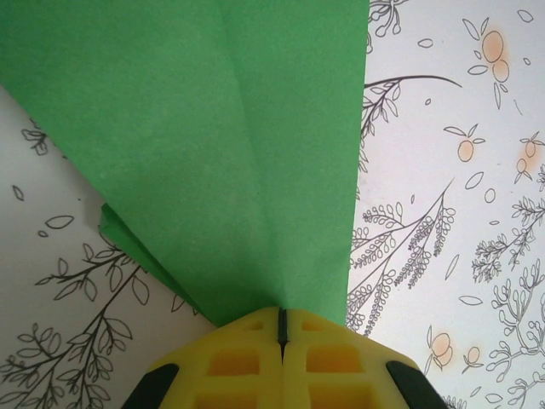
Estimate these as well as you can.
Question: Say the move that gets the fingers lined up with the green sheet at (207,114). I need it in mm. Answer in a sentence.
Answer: Translate 19 mm to the left and 56 mm up.

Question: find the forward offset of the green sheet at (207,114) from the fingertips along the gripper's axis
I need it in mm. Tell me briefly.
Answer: 14 mm more.

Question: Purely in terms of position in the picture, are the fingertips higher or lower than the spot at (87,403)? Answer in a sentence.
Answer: In the picture, the fingertips appear higher than the spot at (87,403).

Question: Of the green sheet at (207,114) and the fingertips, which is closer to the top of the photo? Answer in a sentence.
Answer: The green sheet at (207,114) is closer to the top edge than the fingertips.

